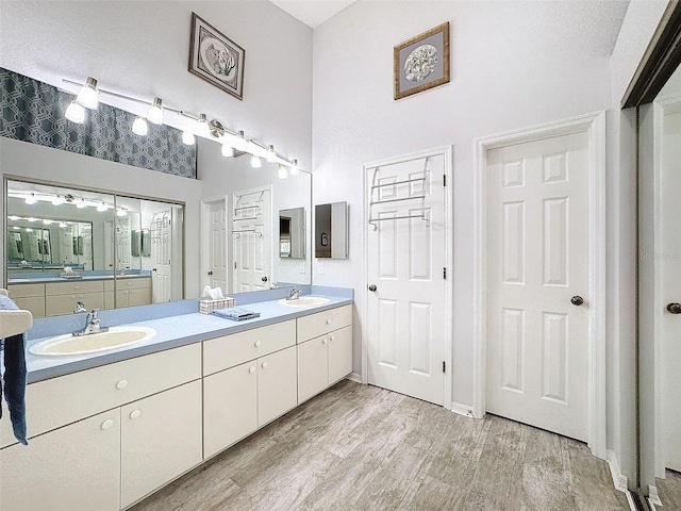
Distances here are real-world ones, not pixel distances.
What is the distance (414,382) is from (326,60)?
3.14 m

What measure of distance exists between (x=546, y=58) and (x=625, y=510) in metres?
2.52

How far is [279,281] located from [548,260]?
214 centimetres

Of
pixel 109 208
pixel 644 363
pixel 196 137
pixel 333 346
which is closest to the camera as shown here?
pixel 644 363

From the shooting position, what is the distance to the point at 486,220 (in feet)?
7.36

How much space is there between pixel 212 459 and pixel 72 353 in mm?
1041

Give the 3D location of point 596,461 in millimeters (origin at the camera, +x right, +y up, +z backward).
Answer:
(1476, -1188, -1766)

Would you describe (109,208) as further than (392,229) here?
No

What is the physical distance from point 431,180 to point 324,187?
1.10 m

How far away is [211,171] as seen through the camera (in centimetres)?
226

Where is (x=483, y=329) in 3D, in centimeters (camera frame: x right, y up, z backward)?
(104, -54, -222)

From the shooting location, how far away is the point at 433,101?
7.95 feet

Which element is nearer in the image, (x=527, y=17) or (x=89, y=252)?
(x=89, y=252)

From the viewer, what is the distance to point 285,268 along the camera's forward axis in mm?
2930

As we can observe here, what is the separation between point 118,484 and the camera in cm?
132

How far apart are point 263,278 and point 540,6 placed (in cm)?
279

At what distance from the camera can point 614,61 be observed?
1.72 m

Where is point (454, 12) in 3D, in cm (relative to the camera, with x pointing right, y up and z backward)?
(87, 184, -232)

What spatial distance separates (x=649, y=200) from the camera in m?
1.49

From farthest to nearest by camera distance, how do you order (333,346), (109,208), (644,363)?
(333,346)
(109,208)
(644,363)

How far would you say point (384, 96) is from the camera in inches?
106

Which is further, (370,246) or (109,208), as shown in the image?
(370,246)

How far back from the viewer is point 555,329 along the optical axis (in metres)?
2.02
